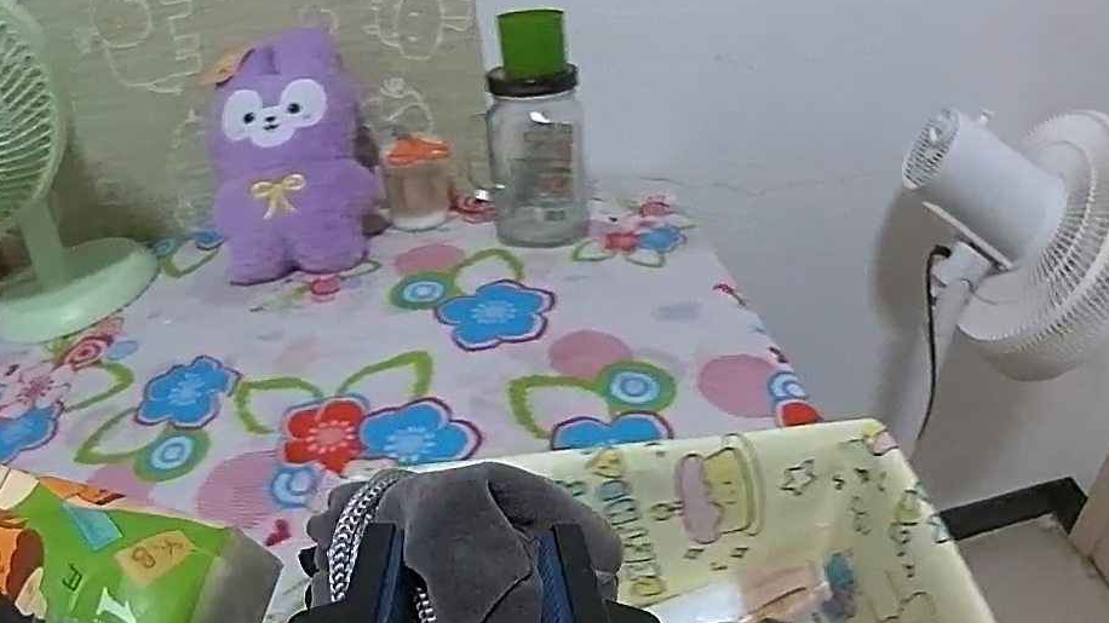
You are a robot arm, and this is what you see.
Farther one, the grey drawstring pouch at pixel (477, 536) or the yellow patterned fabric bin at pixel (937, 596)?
the yellow patterned fabric bin
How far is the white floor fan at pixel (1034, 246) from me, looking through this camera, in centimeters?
54.6 centimeters
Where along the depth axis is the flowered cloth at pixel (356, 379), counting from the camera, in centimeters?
46.9 centimeters
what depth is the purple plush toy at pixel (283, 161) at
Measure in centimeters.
57.0 centimeters
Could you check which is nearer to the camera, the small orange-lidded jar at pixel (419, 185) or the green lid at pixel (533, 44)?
the green lid
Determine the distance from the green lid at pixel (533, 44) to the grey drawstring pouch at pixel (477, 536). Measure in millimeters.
475 millimeters
